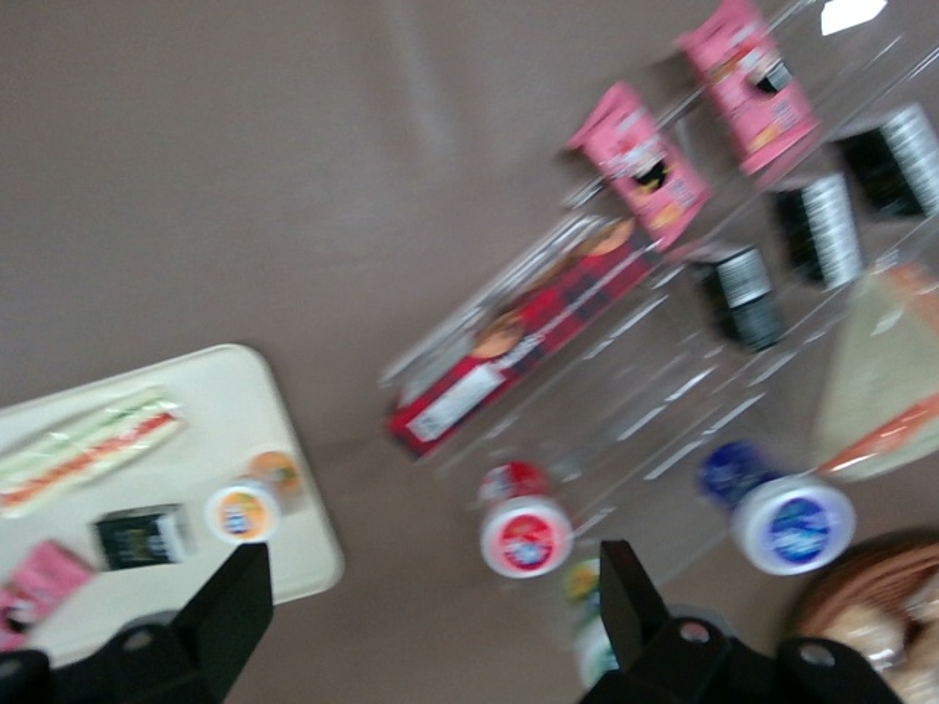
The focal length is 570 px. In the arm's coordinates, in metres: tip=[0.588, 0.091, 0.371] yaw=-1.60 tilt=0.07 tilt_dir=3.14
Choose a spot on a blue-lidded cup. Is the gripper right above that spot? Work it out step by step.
Blue-lidded cup: at (794, 519)
Going straight down, the gripper lands at: (463, 351)
Offset right in the picture ~ 0.189 m
Offset up in the picture ~ -0.077 m
Picture right, in the arm's axes = (cos(yaw), sin(yaw)) = (cos(-1.60), sin(-1.60)) = (-0.029, -1.000)
Picture up, in the arm's axes = (-sin(yaw), cos(yaw)) = (1.000, -0.029)
Move = offset right * picture right + offset up * picture up = 0.189 * (-0.029, -1.000) + (-0.077) * (1.000, -0.029) = (-0.082, -0.187) m
Target = tip + move = (0.588, 0.091) + (-0.082, -0.187) = (0.506, -0.096) m
Distance to move = sqrt((-0.082)**2 + (-0.187)**2) = 0.204 m
Lined up (within 0.02 m)? 0.204 >= 0.02, so no
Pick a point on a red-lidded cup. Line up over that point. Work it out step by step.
Red-lidded cup: at (525, 533)
Going straight down, the gripper lands at: (463, 351)
Offset right in the picture ~ 0.041 m
Offset up in the picture ~ -0.113 m
Picture right, in the arm's axes = (cos(yaw), sin(yaw)) = (cos(-1.60), sin(-1.60)) = (-0.029, -1.000)
Picture up, in the arm's axes = (-sin(yaw), cos(yaw)) = (1.000, -0.029)
Move = offset right * picture right + offset up * picture up = 0.041 * (-0.029, -1.000) + (-0.113) * (1.000, -0.029) = (-0.114, -0.038) m
Target = tip + move = (0.588, 0.091) + (-0.114, -0.038) = (0.474, 0.053) m
Distance to move = sqrt((-0.114)**2 + (-0.038)**2) = 0.120 m
Lined up to begin with (within 0.02 m)? 0.120 >= 0.02, so no
